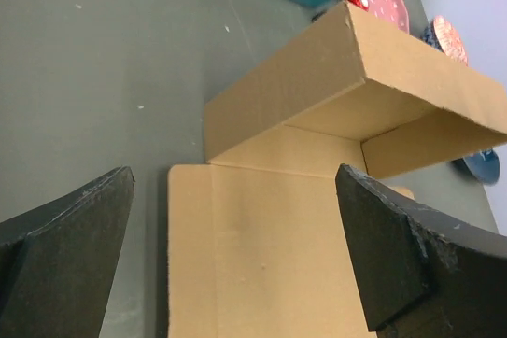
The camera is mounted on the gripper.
Q1. How deep is the box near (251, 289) relative to the fingertips, in the gripper's pointing direction, in centimeters?
A1. Depth-wise, along the approach, the box lies in front of the fingers by 1.9 cm.

Q2. Is the box located on the left relative to the gripper in this image? Answer yes or no.
A2. No

